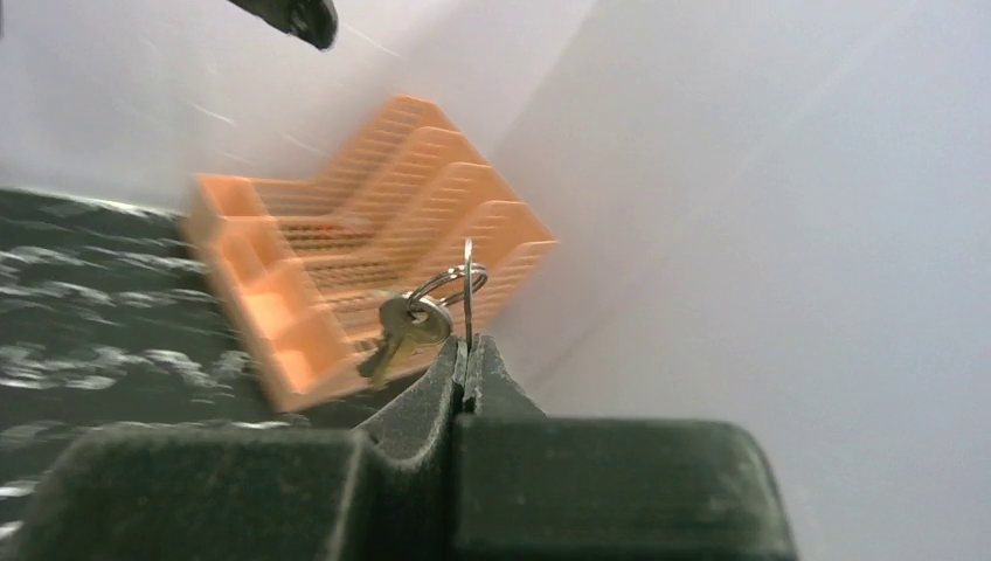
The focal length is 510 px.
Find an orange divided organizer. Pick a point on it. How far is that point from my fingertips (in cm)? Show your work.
Where the fingertips would meet: at (469, 346), depth ≈ 14.9 cm
Orange divided organizer: at (328, 242), depth ≈ 81.4 cm
Forward = object depth - fingertip depth = 81.4 - 14.9 = 66.5 cm
Right of the fingertips ≈ -26.1 cm
Down from the fingertips ≈ -8.7 cm
Distance = sqrt(forward^2 + right^2 + down^2) = sqrt(66.5^2 + (-26.1)^2 + (-8.7)^2) = 72.0 cm
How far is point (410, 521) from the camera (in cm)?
5.5
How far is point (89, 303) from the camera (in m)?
0.56
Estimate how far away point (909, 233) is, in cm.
53.1
